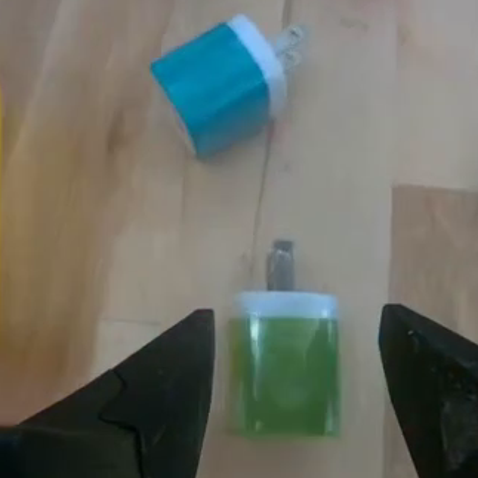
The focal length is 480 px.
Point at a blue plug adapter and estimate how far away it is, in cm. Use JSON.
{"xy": [221, 83], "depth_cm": 14.0}
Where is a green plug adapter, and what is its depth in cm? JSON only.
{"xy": [286, 363], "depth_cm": 11.3}
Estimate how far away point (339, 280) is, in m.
0.15
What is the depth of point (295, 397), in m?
0.11
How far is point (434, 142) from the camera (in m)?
0.16
